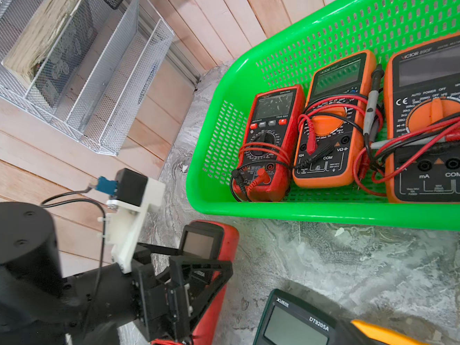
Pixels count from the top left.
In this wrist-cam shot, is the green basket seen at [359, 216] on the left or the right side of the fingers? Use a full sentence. The green basket seen at [359, 216] lies to the gripper's right.
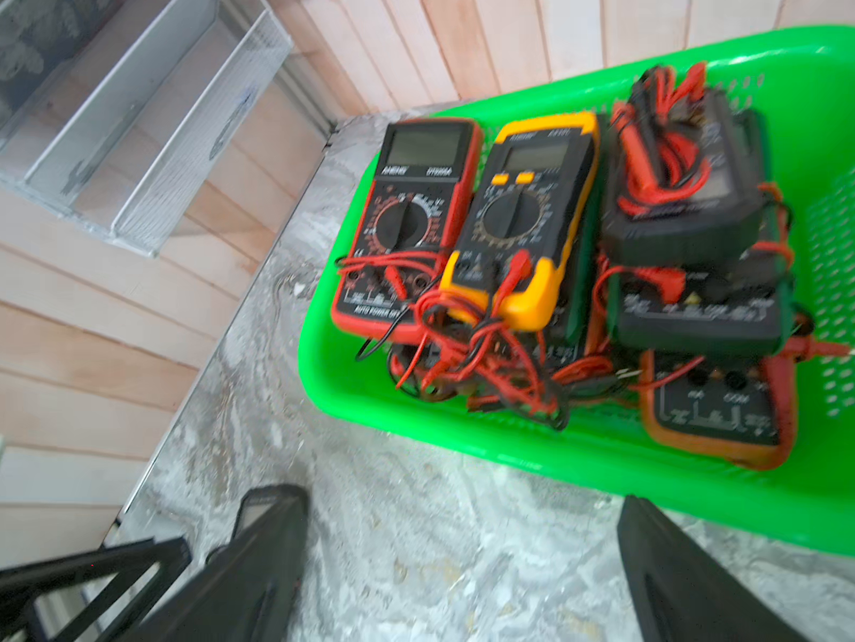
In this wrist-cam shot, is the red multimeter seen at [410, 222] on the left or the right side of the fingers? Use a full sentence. The red multimeter seen at [410, 222] lies to the gripper's left.
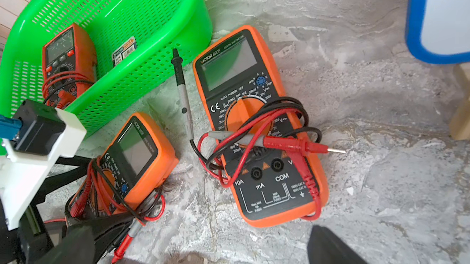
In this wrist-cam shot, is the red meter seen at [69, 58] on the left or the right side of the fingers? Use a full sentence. The red meter seen at [69, 58] lies to the gripper's left.
